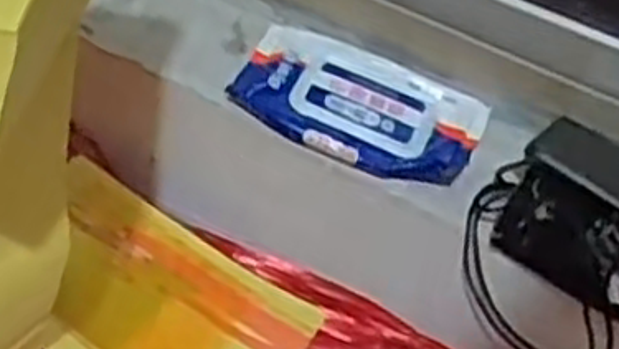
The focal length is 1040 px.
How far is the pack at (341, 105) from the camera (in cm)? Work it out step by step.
Opposite edges: (245, 61), (471, 157)
Real size ≈ 17.6 cm
Size in pixels = √((471 - 245)² + (157 - 61)²) = 246 px
Distance from the camera = focal length · real size / size in pixels = 1040 · 17.6 / 246 = 74.4 cm
